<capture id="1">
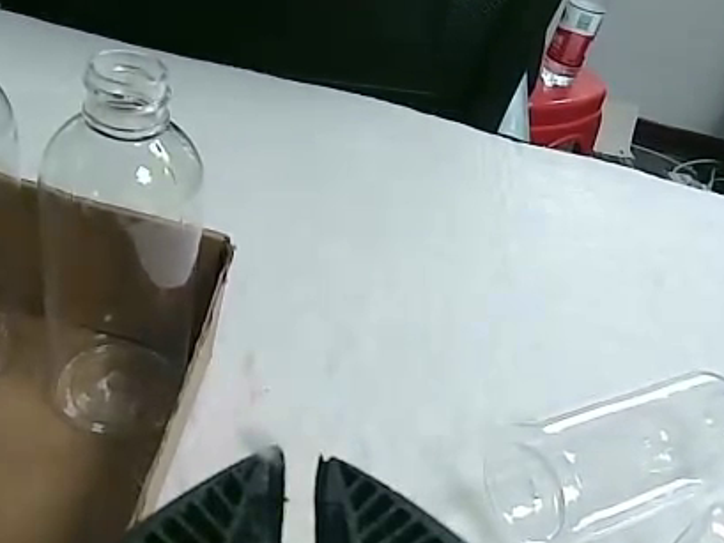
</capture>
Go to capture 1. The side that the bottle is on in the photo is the left.
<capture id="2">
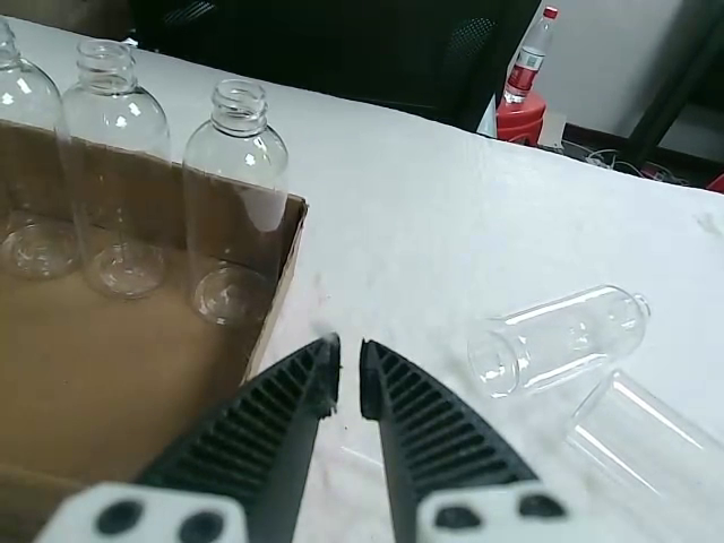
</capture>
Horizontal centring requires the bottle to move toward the right.
